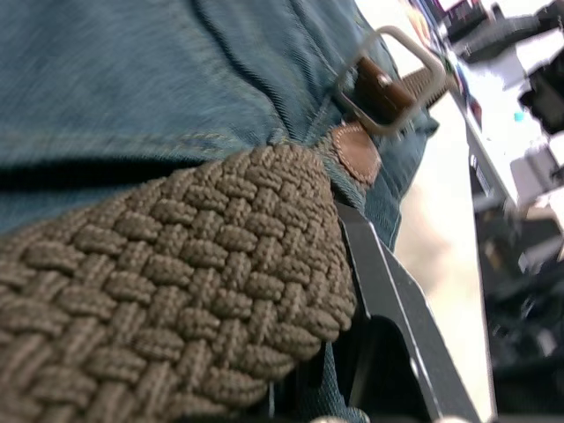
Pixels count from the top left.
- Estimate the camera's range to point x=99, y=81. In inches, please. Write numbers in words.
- Three inches.
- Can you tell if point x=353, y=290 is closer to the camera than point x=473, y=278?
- Yes.
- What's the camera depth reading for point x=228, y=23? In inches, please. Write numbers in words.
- Five inches.
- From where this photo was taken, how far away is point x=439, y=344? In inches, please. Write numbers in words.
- Two inches.
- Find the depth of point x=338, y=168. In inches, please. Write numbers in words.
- Four inches.
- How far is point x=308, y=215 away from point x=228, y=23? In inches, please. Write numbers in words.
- Four inches.
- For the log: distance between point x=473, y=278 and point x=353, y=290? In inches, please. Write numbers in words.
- Ten inches.
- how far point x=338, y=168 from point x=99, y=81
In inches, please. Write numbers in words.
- Three inches.
